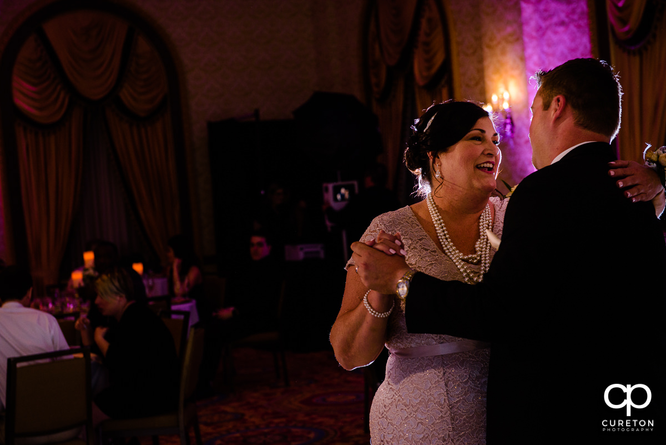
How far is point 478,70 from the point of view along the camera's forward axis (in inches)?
247

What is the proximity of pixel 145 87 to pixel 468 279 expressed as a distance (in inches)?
316

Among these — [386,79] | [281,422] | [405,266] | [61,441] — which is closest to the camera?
[405,266]

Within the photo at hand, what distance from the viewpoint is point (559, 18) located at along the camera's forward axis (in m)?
5.73

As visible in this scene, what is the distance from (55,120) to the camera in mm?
8570

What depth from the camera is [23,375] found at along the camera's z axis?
3078 millimetres

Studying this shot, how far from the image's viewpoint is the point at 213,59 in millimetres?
9039

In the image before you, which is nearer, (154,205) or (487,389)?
(487,389)

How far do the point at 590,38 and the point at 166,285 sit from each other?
15.3 ft

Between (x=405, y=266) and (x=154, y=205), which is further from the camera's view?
(x=154, y=205)

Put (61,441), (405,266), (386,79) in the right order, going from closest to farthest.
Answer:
(405,266), (61,441), (386,79)

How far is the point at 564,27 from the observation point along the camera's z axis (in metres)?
5.69

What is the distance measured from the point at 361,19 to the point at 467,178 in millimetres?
7128

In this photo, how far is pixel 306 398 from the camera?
17.7 ft

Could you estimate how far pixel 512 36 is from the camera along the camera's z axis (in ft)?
20.0

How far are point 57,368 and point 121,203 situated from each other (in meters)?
6.32

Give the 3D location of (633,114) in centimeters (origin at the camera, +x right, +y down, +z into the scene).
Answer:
(227, -81, 496)

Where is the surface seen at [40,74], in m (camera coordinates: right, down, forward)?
(-3.77, -1.90, 8.48)

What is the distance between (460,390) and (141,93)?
813 cm

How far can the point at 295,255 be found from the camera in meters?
7.28

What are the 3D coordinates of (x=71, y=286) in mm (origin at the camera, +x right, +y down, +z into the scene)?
(-2736, 667, 6871)

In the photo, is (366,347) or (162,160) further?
(162,160)

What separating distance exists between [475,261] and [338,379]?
4.41 meters
